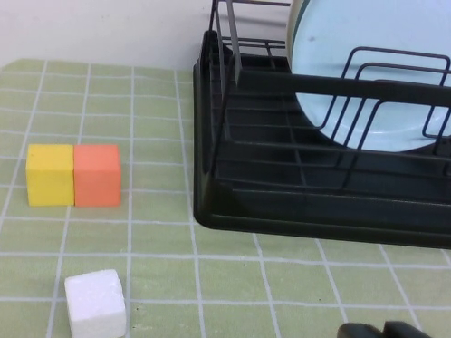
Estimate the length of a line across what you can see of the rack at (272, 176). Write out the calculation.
Actual size ≈ 23.6 cm
Edge pixels: (195, 111), (444, 131)
Apparent size = √((444 − 195)² + (131 − 111)²) = 250 px
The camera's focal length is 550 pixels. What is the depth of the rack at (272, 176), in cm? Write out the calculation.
Depth = focal length × actual size / apparent size = 550 × 23.6 / 250 = 51.9 cm
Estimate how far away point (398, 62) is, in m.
0.49
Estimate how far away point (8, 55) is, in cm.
67.1
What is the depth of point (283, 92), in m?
0.35
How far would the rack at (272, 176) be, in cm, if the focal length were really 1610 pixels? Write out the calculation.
Depth = focal length × actual size / apparent size = 1610 × 23.6 / 250 = 152.0 cm
